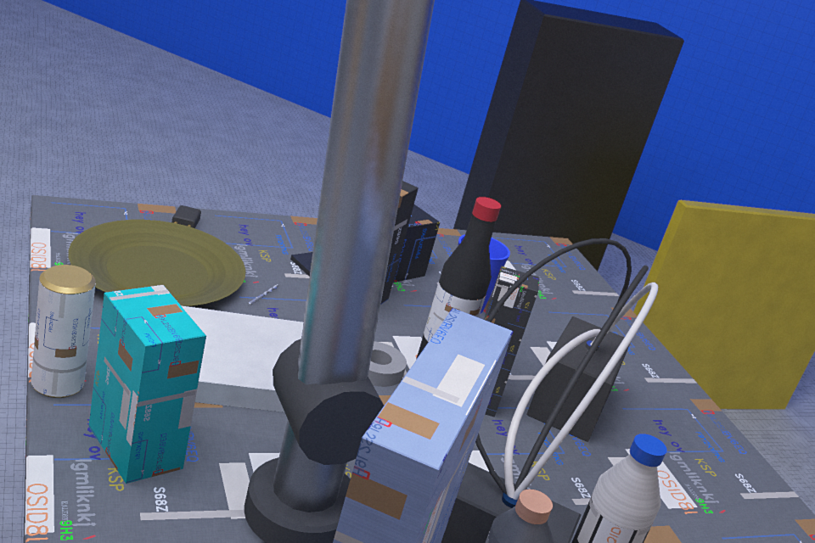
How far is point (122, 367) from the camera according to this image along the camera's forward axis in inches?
36.11

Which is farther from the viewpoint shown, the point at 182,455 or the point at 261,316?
the point at 261,316

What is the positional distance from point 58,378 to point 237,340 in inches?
8.34

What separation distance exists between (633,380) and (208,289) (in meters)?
0.58

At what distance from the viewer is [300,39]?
3.91 metres

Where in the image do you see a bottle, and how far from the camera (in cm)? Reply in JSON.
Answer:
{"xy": [465, 271], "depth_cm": 117.7}

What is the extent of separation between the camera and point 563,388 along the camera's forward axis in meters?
1.18

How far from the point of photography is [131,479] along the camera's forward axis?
94.5 centimetres

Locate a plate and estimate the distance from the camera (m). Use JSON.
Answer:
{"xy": [159, 260], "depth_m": 1.319}

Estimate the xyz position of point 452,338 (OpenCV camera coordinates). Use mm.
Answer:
(34, 51, 751)

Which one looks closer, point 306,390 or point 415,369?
point 415,369

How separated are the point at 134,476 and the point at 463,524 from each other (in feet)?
1.04

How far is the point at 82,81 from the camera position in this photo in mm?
3672

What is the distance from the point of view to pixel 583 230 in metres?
2.58

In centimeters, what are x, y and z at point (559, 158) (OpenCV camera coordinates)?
(37.4, -27.8, 243.9)

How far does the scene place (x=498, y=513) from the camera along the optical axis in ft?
3.04

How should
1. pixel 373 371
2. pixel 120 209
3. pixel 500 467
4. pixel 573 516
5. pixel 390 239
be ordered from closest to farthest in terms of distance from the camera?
pixel 390 239, pixel 573 516, pixel 500 467, pixel 373 371, pixel 120 209

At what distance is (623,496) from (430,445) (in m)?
0.33

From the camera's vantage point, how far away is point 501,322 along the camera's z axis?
113.6 centimetres
